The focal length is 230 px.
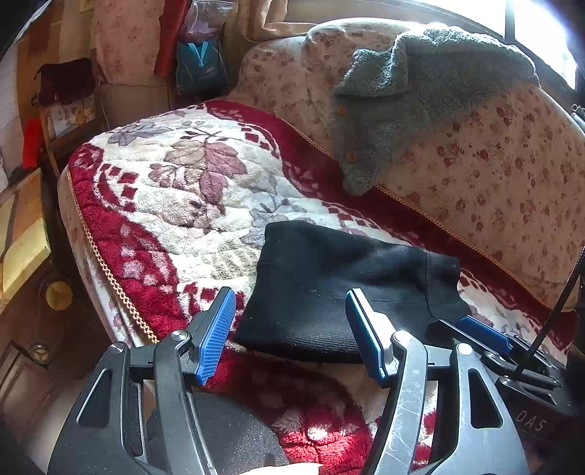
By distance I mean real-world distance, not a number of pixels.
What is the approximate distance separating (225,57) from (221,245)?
860 mm

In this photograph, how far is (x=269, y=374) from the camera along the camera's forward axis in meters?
0.184

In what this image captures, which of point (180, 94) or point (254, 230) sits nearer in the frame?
point (254, 230)

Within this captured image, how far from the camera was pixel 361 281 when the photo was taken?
0.720 ft

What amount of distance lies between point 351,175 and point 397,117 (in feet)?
0.560

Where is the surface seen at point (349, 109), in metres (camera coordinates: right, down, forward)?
(0.141, -0.304, 0.453)

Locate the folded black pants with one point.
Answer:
(344, 289)

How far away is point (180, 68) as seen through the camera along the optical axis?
58.6 centimetres

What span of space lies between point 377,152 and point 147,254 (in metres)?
0.455

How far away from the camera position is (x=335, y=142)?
18.68 inches

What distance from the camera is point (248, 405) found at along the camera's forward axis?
0.547 feet

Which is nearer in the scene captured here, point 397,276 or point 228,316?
point 228,316

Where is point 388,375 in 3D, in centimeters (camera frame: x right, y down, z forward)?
(3.3, 4.6, 6.0)

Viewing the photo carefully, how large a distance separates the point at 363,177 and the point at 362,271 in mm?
287

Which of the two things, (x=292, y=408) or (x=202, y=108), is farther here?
(x=202, y=108)

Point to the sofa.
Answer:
(494, 175)

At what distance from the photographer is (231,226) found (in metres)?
0.351

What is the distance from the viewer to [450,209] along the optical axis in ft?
1.301

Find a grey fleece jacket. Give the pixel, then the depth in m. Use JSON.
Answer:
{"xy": [413, 95], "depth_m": 0.367}

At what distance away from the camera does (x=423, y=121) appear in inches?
14.50
